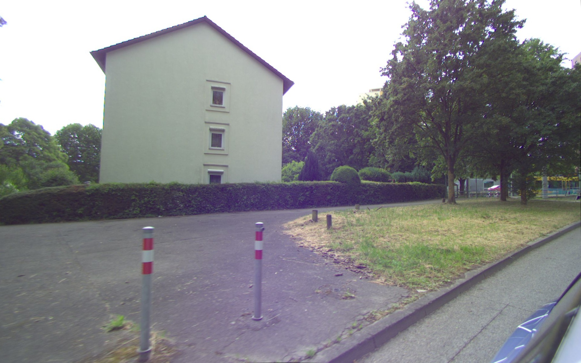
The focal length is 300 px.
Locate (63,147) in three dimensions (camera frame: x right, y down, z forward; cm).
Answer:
(-4461, -588, 6001)

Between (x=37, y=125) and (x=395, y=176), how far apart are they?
2164 inches

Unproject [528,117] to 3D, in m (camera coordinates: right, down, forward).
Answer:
(11.91, -2.88, 14.77)

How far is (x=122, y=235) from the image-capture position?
8.08 meters

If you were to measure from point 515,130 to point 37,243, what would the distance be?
18718mm

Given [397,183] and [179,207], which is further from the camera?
[397,183]

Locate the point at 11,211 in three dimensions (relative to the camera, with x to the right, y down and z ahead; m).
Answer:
(-10.63, 1.25, 11.63)

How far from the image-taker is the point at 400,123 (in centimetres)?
1733

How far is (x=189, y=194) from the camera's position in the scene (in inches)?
586

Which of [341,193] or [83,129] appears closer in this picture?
[341,193]

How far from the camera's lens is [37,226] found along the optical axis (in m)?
10.4

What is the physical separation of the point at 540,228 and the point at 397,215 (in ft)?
12.6

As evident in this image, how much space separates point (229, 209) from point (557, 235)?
42.0 feet

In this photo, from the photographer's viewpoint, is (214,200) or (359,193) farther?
(359,193)

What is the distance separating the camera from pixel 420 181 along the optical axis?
29366mm

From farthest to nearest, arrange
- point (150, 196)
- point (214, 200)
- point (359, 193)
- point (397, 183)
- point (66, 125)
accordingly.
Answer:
point (66, 125) > point (397, 183) > point (359, 193) > point (214, 200) > point (150, 196)

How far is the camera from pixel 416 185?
2599 centimetres

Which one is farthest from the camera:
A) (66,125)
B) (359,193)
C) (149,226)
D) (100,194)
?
(66,125)

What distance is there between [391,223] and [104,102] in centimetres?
1700

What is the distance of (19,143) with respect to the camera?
45340 mm

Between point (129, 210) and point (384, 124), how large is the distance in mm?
14829

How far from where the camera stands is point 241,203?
16205 mm

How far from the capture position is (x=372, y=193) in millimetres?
21397
